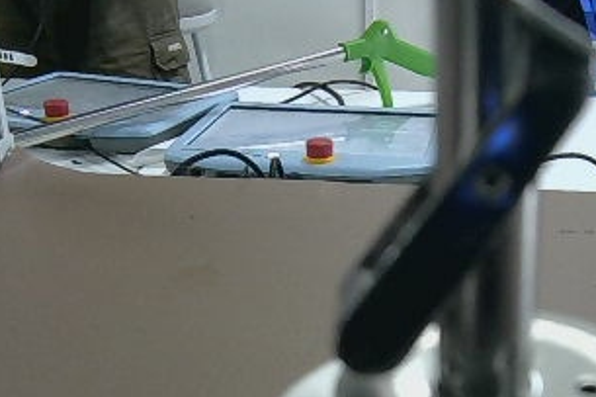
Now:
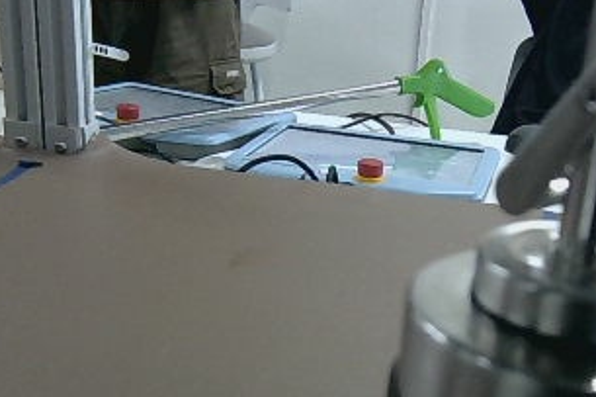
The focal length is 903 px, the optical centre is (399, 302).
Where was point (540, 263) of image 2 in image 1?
moved
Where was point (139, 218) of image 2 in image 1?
[63, 245]
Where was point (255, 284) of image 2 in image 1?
[193, 316]
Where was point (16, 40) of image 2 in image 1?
out of view
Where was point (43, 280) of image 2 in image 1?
out of view
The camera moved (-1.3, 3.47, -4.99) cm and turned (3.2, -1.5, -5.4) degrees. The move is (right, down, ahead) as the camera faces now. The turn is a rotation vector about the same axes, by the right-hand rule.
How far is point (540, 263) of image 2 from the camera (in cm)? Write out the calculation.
Match in image 1: it moved, so can't triangulate
Depth ≈ 11.7 cm
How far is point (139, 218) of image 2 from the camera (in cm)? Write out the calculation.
Match in image 1: (63, 245)
Lens distortion: small
Corrected for the turn = (63, 245) rotated by (-3.2, 1.5, 5.4) degrees = (95, 266)
Shift in y = 266 - 218 = 48 px
Pixels from centre = 266 - 302 = -36 px
Depth = (focal length · move down - pixels from centre · move ahead) / shift = (903 · 3.47 - (-36) · (-4.99)) / 48 = (3133.41 - 179.64) / 48 = 2953.77 / 48 = 61.5 cm
